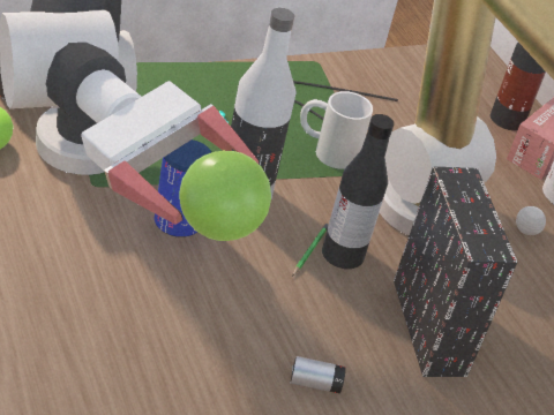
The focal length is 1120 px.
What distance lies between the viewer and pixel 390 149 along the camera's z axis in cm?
156.0

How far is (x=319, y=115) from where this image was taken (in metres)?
1.750

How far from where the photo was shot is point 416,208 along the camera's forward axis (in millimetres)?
1574

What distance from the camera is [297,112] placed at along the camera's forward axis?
1753 mm

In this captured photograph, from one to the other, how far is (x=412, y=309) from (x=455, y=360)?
92mm

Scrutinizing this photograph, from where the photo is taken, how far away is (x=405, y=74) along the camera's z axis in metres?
1.891

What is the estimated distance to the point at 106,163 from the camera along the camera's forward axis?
3.489ft

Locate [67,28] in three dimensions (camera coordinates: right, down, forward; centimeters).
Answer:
(-21.4, -18.4, 114.4)

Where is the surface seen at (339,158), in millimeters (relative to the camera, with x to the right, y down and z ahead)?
(93, -73, 1652)

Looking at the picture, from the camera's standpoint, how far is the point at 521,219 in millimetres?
1607

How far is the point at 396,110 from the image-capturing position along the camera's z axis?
1807 mm

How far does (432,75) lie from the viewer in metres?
1.470

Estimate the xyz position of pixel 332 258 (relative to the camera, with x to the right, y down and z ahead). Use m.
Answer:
(0.075, 0.069, 1.502)
